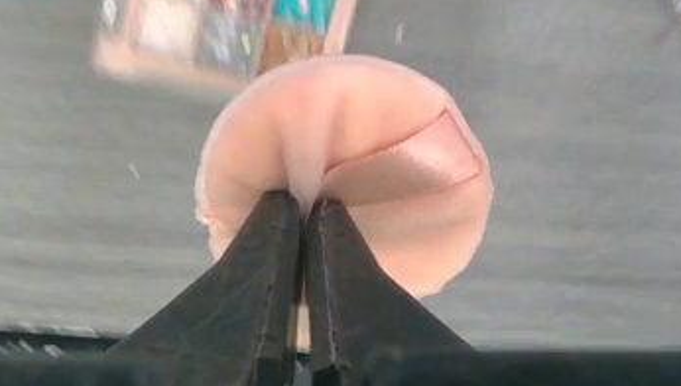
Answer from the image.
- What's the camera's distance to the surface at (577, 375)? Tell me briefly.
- Roughly 0.035 meters.
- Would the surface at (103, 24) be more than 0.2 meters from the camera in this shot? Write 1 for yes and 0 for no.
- 1
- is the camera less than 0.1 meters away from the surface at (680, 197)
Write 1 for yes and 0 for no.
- 0
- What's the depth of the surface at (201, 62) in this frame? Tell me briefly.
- It's roughly 0.253 meters from the lens.
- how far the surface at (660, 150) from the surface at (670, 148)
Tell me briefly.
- Best guess: 0.003 meters.
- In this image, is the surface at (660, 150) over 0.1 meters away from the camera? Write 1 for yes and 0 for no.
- 1
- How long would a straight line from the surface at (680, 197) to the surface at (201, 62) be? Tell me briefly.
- 0.156 meters or so.
